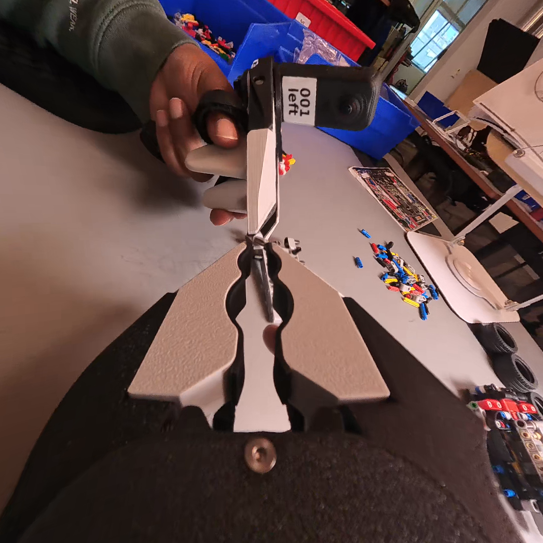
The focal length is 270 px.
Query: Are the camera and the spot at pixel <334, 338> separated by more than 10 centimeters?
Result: no
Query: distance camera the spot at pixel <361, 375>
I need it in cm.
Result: 6.9
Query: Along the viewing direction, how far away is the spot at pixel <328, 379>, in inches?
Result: 2.7
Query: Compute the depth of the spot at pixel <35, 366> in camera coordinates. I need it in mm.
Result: 129
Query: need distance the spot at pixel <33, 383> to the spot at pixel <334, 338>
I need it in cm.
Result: 14.6
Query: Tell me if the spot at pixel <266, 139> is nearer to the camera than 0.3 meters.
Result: yes
